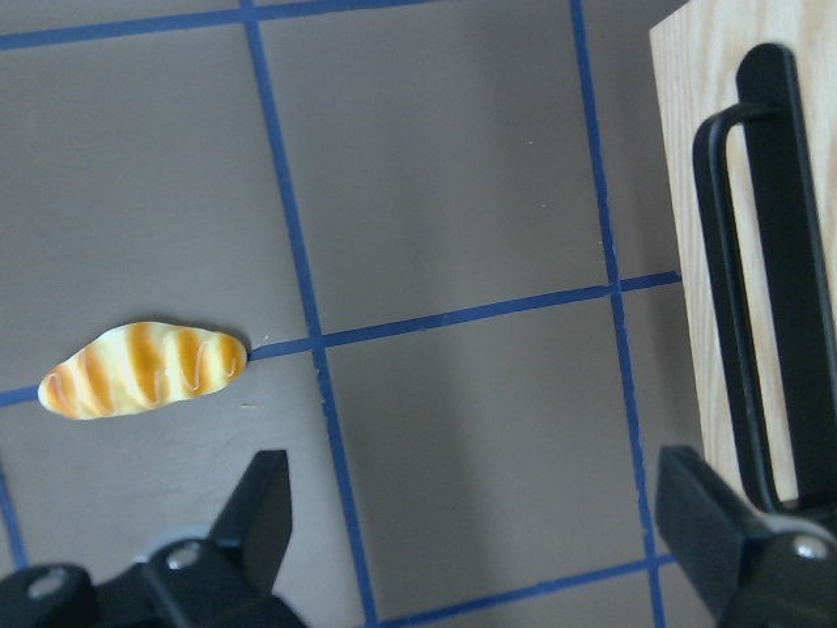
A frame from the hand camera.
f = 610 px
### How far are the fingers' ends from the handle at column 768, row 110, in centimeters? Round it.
~22 cm

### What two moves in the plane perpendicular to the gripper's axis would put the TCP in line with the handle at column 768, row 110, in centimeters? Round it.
14 cm right; 10 cm up

